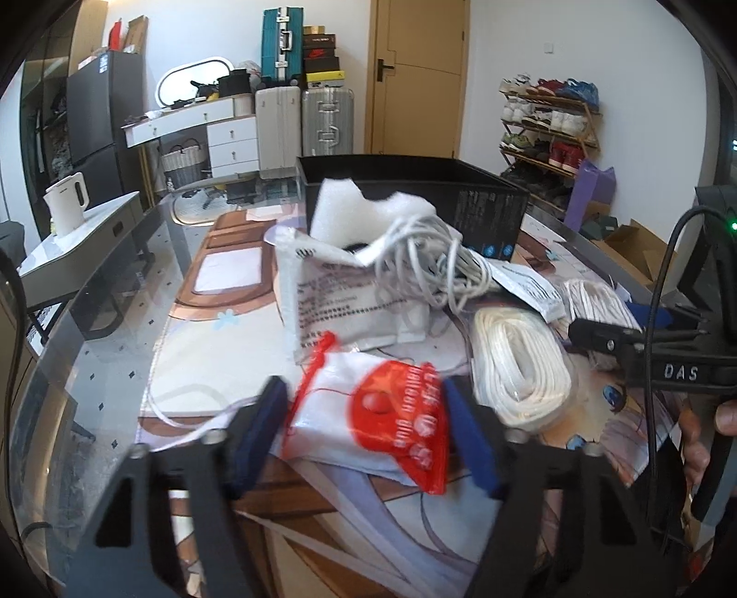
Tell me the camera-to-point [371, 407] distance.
Around 97 mm.
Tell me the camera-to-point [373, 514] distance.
Around 85 mm.
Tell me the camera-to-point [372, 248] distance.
Around 126 mm.
